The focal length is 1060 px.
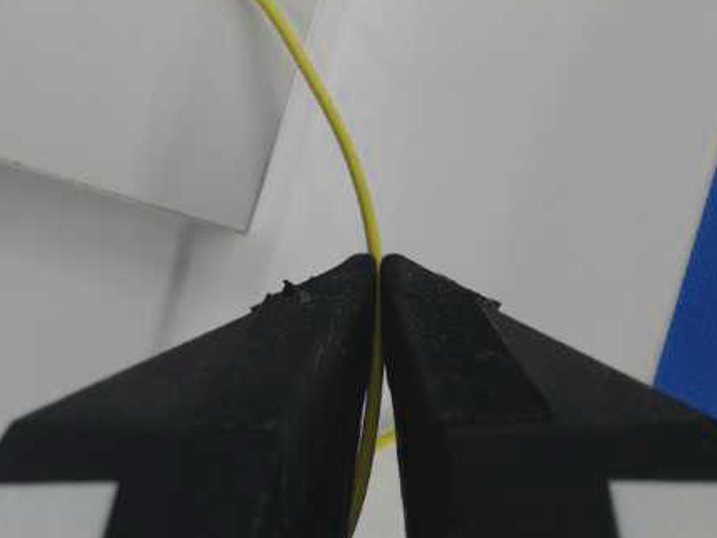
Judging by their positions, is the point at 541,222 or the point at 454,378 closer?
the point at 454,378

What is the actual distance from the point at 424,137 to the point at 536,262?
35mm

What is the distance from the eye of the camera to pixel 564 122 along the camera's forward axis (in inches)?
8.64

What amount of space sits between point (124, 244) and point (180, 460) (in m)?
0.140

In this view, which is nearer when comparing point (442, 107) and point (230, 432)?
point (230, 432)

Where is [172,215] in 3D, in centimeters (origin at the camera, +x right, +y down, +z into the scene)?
(-3.7, -1.1, 20.9)

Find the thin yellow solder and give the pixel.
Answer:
(332,112)

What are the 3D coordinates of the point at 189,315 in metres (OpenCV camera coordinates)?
(-0.034, 0.009, 0.211)

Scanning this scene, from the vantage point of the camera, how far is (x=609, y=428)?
0.254ft

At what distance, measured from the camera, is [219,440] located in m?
0.075

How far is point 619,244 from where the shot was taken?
22.4cm

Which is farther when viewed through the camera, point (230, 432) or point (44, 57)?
point (44, 57)

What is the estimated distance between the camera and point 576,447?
7.6cm

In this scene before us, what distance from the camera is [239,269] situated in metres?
0.213

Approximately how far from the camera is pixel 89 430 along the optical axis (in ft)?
0.253

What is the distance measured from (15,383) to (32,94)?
0.191 ft

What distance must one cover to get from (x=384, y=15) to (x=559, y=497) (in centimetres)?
15.7

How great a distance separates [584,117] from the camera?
8.65 inches
